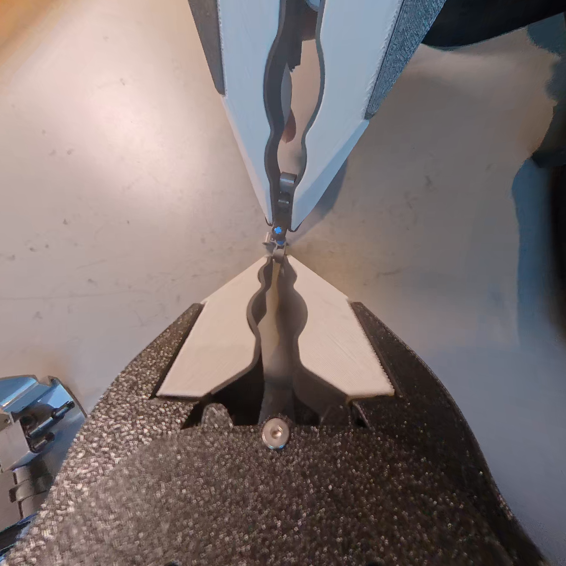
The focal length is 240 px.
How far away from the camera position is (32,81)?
0.184 metres

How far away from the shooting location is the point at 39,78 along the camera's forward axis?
7.24 inches

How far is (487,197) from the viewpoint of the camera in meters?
0.160

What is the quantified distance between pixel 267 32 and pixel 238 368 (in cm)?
11.9

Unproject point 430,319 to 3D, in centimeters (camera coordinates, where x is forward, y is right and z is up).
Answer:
(14.7, 9.1, -2.3)

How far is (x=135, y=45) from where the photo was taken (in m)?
0.188

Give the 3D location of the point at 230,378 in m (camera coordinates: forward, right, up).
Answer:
(0.067, -0.015, -0.027)

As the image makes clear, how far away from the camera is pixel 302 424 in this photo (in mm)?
138

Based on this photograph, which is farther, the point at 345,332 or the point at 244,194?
the point at 244,194

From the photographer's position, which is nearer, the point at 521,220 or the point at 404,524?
the point at 404,524

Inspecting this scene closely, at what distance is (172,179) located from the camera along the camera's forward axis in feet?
0.550

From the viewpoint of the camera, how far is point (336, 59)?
0.286 feet

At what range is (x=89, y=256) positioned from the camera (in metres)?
0.159

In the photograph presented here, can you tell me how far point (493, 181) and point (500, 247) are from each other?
4.7 cm

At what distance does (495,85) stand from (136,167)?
26.9 cm

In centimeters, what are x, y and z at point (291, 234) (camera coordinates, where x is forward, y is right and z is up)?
(15.9, 0.5, 3.3)

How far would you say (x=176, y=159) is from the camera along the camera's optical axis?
17.0cm

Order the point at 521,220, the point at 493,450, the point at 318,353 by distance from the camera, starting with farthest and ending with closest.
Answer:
1. the point at 521,220
2. the point at 493,450
3. the point at 318,353

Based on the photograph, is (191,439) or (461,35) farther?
(461,35)

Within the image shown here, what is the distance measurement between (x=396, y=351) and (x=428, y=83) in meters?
0.210

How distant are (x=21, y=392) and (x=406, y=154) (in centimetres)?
27.7

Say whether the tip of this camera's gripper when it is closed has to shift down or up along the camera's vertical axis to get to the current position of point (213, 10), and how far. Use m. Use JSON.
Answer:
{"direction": "up", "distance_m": 0.086}

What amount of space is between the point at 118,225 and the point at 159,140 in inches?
2.72

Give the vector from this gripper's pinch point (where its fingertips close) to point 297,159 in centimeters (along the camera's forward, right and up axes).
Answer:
(1.6, 1.0, 7.3)

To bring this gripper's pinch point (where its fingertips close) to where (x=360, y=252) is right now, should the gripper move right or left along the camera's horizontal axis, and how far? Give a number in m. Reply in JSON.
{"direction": "right", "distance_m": 0.051}

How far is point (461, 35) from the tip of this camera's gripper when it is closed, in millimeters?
216

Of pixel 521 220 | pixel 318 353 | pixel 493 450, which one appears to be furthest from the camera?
pixel 521 220
